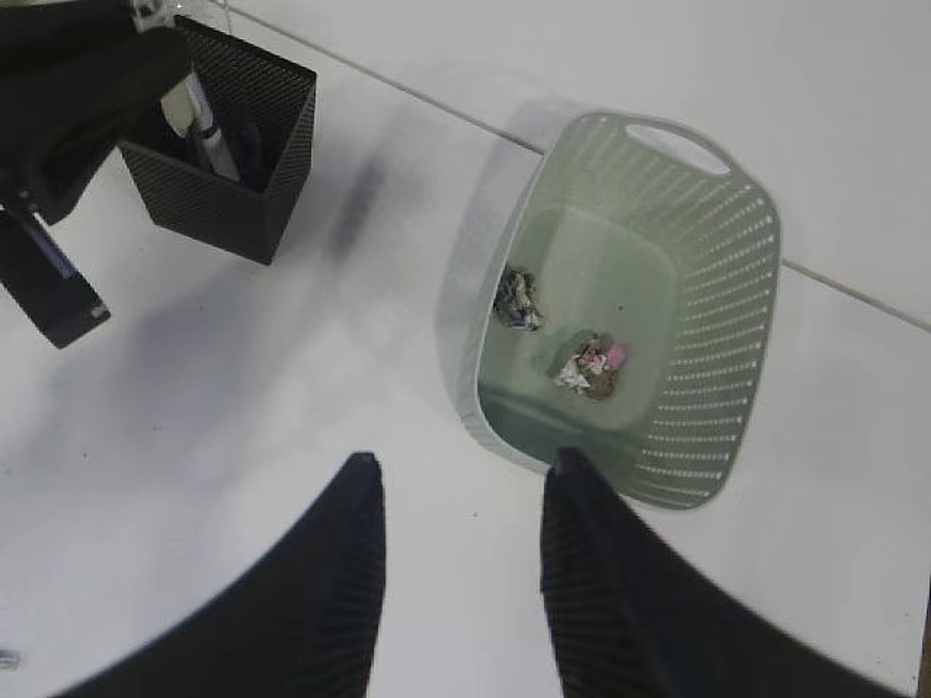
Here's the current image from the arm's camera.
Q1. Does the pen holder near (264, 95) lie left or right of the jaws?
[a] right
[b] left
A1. b

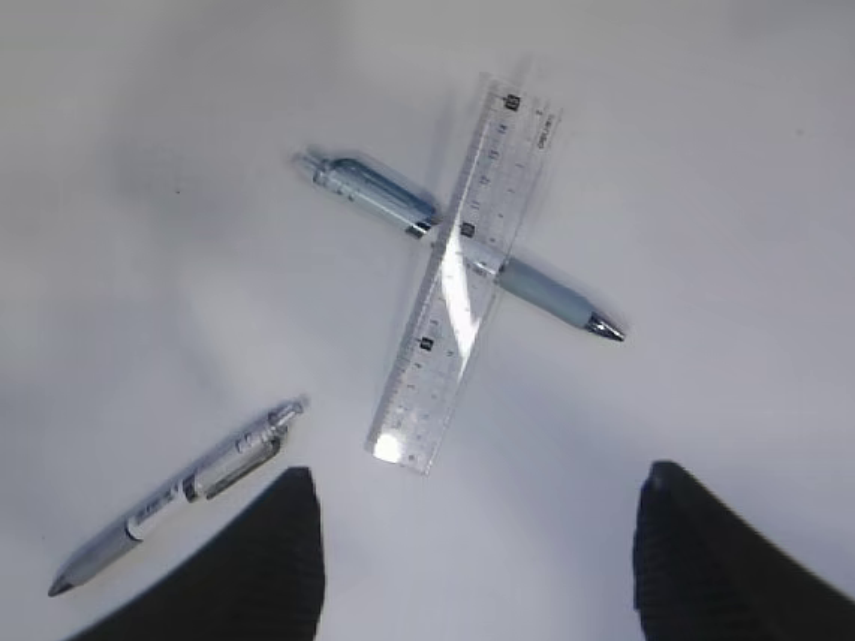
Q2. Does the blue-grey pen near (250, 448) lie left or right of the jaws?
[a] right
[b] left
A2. b

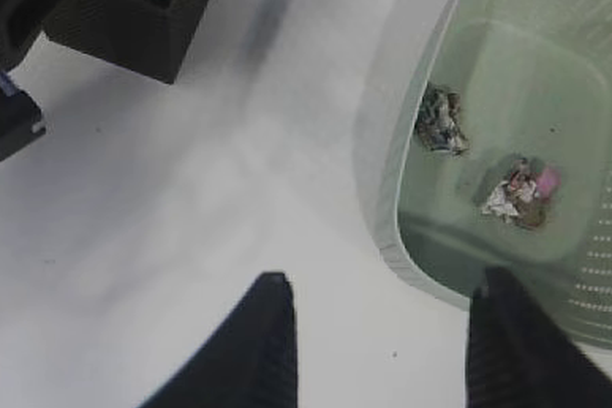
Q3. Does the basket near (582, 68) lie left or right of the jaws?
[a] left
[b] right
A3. b

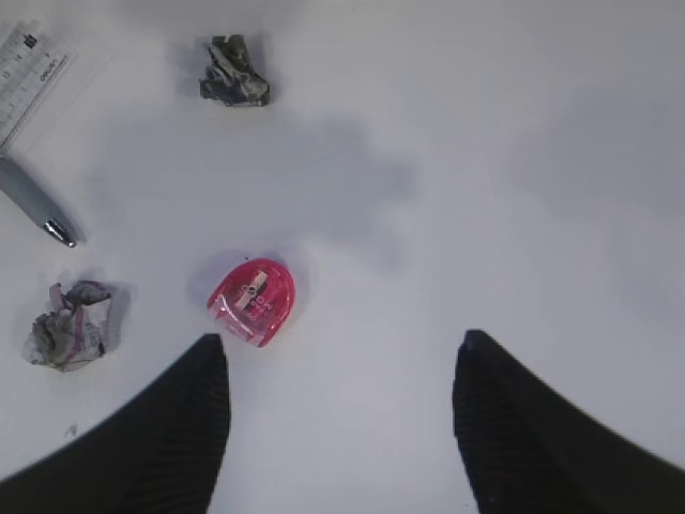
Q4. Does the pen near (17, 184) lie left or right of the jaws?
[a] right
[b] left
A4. b

